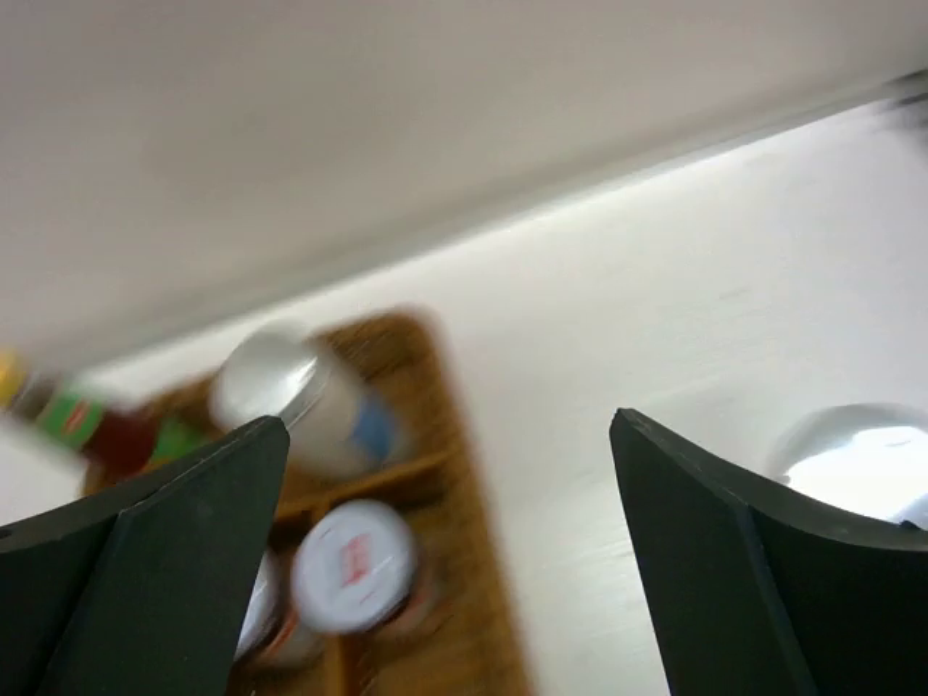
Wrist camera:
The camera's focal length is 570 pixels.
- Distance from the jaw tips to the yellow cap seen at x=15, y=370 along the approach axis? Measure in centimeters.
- approximately 11.0 cm
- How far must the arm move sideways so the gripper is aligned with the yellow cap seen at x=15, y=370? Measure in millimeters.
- left: 239 mm
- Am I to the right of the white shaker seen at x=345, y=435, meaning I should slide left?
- yes
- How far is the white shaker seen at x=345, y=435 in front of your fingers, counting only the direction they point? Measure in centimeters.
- approximately 9.8 cm
